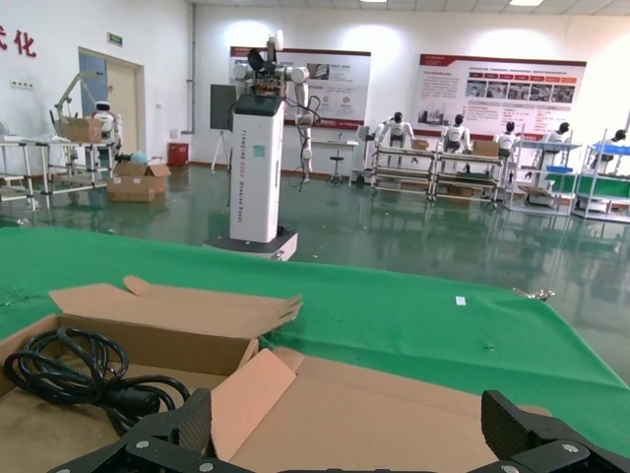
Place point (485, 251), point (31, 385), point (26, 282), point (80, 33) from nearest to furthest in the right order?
1. point (31, 385)
2. point (26, 282)
3. point (485, 251)
4. point (80, 33)

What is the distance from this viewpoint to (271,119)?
2422 mm

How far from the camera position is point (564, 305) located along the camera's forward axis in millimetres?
2656

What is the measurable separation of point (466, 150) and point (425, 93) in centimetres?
119.2

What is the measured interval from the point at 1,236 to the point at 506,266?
11.365 ft

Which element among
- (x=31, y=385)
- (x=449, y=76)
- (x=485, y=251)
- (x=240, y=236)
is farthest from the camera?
(x=449, y=76)

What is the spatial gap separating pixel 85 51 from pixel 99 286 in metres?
6.016

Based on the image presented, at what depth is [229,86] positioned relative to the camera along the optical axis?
659.0cm

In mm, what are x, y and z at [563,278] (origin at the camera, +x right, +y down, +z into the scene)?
(2052, 329, 3182)

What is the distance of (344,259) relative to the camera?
3.284m

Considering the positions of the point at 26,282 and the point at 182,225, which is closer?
the point at 26,282

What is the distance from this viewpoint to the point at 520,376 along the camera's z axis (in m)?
0.486

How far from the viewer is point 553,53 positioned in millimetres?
5776

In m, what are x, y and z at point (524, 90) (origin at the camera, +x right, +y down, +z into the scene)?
(3.223, -2.314, 5.947)

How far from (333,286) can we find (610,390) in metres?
0.430

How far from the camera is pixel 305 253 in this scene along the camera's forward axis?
3.355 m

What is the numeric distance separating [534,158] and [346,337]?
633.8 centimetres

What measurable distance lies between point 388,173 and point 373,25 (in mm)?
2392

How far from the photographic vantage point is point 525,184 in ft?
19.014

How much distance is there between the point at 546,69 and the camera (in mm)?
5820

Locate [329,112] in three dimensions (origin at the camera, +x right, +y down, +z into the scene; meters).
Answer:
(0.205, -2.127, 6.508)

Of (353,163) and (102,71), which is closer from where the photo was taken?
(102,71)

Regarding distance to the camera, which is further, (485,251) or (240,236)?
(485,251)
